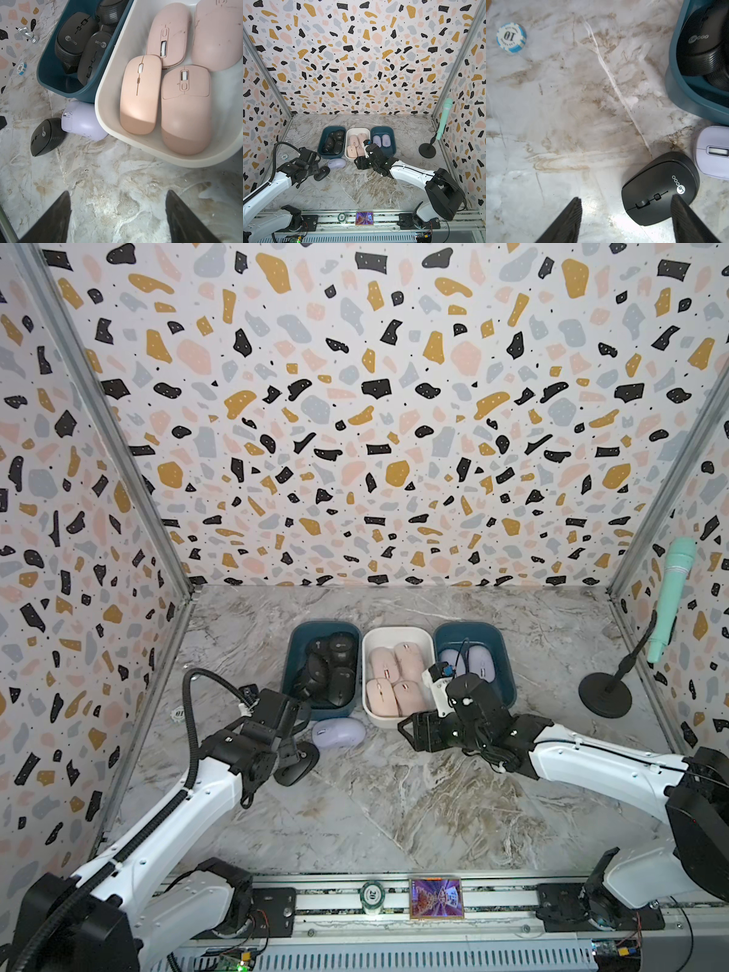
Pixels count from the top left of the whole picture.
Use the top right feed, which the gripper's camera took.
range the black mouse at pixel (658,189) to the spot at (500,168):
21.3 cm
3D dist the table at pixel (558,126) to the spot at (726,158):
21.3 cm
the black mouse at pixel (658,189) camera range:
14.3 cm
